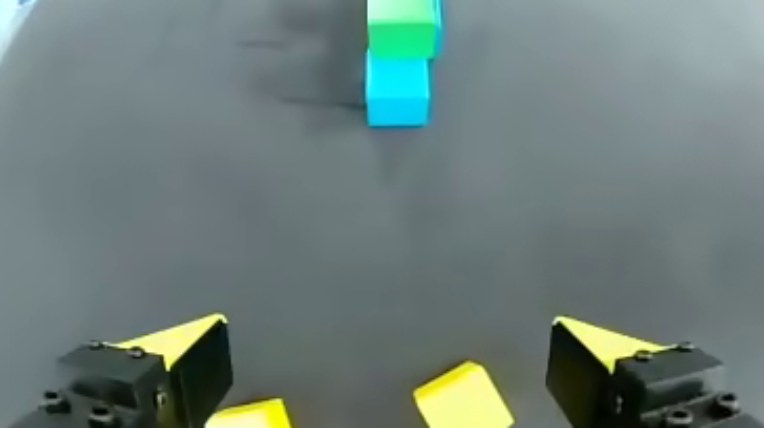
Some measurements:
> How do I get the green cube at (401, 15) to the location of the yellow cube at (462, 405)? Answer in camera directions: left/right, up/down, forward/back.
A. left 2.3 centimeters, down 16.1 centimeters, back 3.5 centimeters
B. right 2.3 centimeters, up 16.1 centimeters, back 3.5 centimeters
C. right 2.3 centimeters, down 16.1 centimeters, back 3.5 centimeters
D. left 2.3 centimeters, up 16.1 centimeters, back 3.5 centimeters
C. right 2.3 centimeters, down 16.1 centimeters, back 3.5 centimeters
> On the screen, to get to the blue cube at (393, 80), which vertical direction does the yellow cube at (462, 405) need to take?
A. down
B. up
B. up
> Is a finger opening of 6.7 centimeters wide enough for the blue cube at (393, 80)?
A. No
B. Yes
B. Yes
